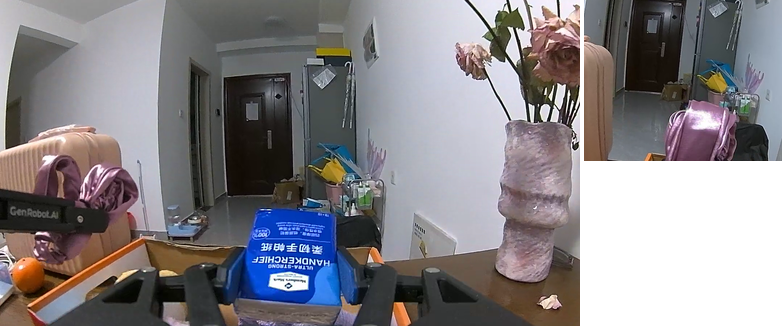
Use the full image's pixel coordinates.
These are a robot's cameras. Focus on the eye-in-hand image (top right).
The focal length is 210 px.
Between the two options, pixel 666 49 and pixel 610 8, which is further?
pixel 666 49

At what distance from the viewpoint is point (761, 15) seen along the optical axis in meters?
1.986

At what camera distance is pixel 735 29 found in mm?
2800

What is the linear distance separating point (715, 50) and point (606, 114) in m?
2.611

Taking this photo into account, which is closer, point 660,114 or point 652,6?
point 660,114

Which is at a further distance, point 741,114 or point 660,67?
point 660,67

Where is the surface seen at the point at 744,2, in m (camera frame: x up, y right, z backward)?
(1.093, 0.809, -2.640)

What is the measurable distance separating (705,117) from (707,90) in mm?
2621

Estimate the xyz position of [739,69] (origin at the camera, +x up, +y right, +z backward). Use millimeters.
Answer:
(153, 717, -2597)

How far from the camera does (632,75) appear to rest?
4640 millimetres

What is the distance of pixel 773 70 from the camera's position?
1.637m

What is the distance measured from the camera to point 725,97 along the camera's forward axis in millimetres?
2120

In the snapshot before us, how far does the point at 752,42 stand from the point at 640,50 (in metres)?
2.927

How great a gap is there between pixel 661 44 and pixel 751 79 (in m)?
2.839

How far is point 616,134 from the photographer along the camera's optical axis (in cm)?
232.5

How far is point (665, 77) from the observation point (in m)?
4.680

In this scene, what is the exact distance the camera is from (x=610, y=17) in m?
3.407
